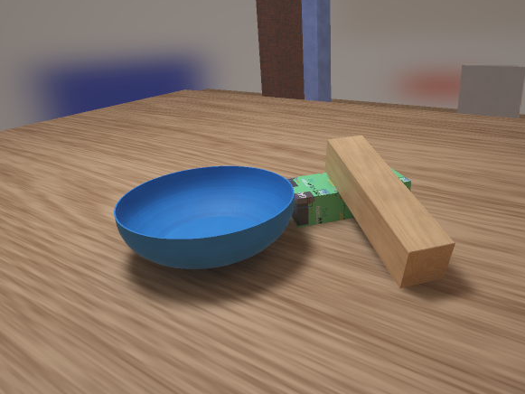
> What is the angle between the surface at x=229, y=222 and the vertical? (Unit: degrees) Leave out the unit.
90
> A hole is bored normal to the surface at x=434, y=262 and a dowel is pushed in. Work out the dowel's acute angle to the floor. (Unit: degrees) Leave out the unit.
14
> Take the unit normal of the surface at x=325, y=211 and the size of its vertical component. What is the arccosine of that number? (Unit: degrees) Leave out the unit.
90
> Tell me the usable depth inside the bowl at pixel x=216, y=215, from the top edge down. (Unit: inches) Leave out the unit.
1.9
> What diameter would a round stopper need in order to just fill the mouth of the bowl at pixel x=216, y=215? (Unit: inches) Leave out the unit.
6.6
